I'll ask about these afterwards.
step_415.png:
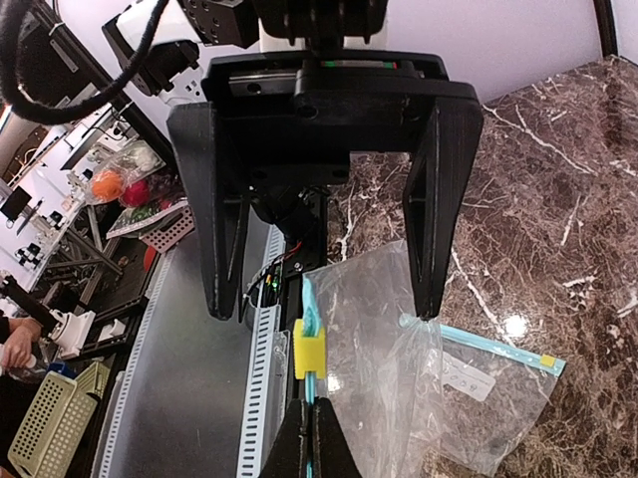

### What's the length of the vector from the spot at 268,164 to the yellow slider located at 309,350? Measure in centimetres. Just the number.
9.3

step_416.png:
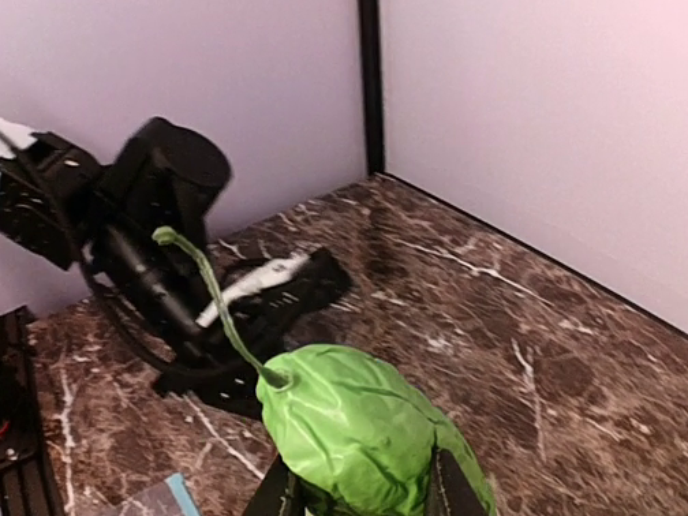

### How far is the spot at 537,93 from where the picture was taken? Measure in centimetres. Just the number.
59.3

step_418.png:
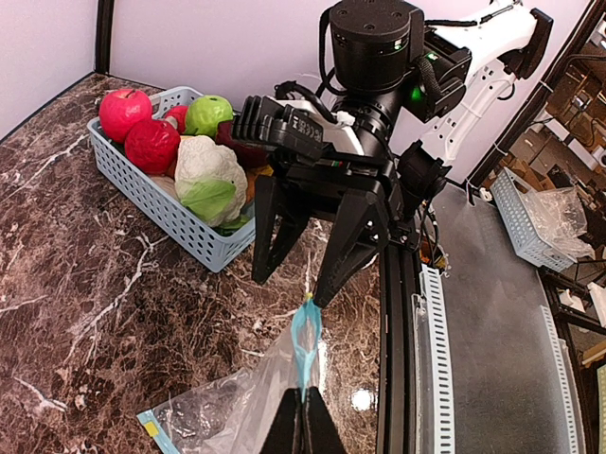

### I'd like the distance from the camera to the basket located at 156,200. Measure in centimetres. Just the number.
37.8

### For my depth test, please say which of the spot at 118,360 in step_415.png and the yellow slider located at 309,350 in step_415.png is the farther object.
spot at 118,360 in step_415.png

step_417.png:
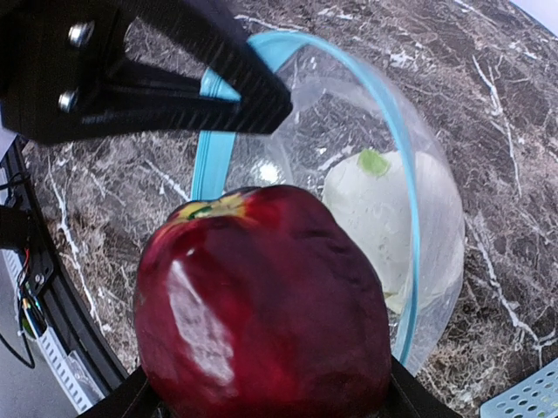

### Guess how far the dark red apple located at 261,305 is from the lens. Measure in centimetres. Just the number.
4.9

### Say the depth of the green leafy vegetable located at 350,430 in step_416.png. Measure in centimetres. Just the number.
8.5

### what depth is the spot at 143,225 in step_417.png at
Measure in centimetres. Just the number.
30.3

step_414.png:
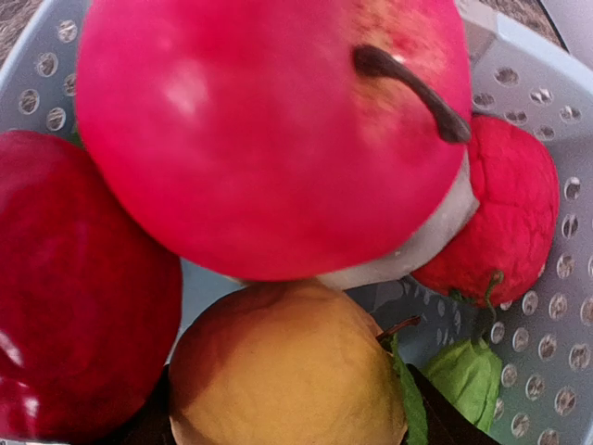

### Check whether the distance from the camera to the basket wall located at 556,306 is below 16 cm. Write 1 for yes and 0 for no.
1

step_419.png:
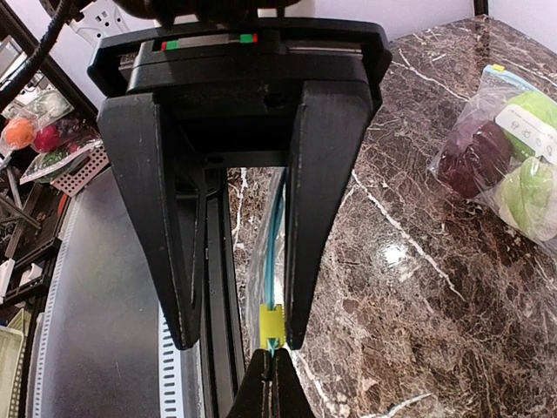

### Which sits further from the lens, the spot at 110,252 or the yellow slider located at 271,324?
spot at 110,252

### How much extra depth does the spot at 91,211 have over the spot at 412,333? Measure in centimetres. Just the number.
39.4

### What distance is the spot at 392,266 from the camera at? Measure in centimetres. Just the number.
30.0

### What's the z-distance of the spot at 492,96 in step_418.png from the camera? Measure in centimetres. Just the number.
40.4

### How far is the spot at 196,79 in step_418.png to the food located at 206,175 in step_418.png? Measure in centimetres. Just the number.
47.6

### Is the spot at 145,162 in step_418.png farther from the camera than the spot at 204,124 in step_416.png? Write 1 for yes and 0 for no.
0

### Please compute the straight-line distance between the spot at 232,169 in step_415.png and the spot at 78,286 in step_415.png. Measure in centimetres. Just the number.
370.0

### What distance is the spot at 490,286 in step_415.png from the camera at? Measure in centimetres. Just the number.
35.4

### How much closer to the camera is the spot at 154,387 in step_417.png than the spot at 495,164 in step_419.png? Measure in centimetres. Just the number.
15.9

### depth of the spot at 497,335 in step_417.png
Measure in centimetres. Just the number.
20.3

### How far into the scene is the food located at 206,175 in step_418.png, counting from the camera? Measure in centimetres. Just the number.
34.9

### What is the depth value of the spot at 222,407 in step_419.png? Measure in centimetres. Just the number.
28.0

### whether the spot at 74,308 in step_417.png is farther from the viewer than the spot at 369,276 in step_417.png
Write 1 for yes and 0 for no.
1

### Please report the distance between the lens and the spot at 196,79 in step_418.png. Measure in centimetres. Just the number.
69.6

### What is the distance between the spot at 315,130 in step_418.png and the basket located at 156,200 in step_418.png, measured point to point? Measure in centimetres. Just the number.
27.0

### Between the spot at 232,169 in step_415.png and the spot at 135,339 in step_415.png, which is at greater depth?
spot at 135,339 in step_415.png

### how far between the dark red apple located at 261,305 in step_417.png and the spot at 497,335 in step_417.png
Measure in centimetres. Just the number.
27.9

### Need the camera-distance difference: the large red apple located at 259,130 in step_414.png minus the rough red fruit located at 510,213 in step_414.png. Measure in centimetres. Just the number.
-3.6

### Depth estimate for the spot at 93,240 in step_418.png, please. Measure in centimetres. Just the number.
36.9

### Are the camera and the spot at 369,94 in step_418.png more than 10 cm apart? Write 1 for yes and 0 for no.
1

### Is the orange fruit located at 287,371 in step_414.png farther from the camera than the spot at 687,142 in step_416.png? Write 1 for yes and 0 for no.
0

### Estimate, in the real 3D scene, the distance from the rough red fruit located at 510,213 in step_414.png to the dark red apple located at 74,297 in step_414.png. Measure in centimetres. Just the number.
10.4

